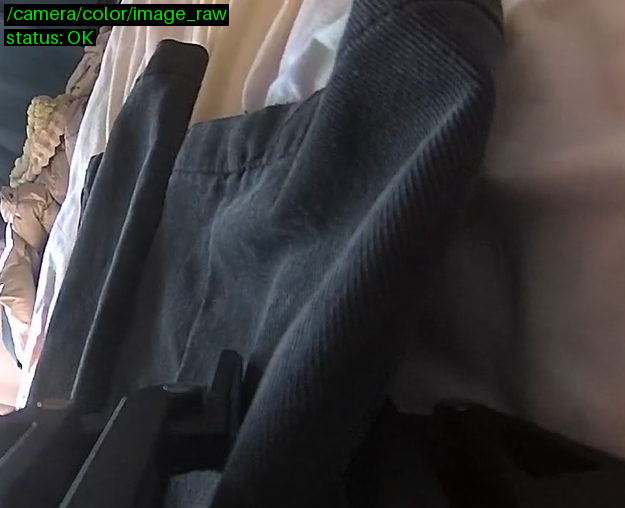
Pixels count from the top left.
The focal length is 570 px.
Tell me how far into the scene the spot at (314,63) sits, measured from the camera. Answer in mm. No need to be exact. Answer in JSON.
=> {"value_mm": 202}
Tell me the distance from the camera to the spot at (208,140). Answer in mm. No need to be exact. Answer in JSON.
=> {"value_mm": 243}
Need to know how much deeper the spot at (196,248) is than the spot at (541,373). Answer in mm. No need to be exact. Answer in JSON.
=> {"value_mm": 136}
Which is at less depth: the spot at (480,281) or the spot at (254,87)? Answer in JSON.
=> {"value": "spot at (480,281)"}
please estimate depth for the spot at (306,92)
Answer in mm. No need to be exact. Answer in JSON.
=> {"value_mm": 206}
